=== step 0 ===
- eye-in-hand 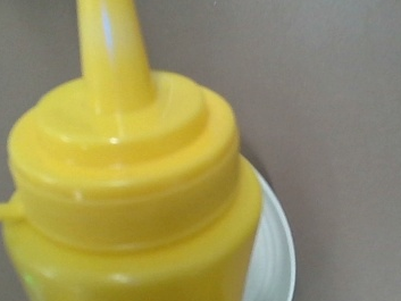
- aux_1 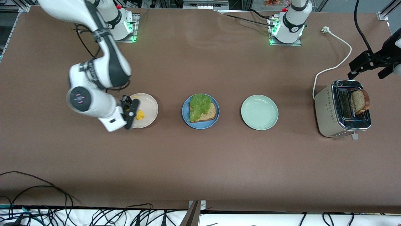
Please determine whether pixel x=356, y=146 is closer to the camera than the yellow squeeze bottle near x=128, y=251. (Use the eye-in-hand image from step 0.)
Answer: nope
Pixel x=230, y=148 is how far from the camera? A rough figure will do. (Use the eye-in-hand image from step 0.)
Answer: 25 cm
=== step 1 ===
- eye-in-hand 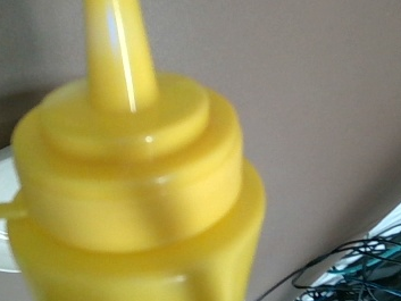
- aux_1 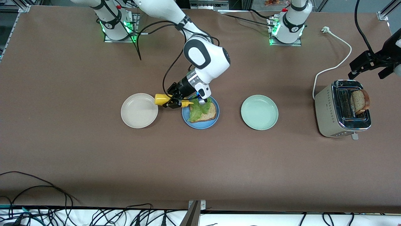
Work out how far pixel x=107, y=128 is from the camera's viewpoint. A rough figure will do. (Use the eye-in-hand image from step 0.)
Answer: 7 cm
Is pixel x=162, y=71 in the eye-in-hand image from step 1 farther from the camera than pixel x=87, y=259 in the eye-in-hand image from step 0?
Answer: yep
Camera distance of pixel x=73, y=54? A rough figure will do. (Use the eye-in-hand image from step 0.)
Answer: 33 cm
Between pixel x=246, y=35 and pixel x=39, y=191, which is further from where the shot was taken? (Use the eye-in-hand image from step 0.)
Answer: pixel x=246, y=35
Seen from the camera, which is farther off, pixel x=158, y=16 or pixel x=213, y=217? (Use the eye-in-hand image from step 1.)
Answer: pixel x=158, y=16
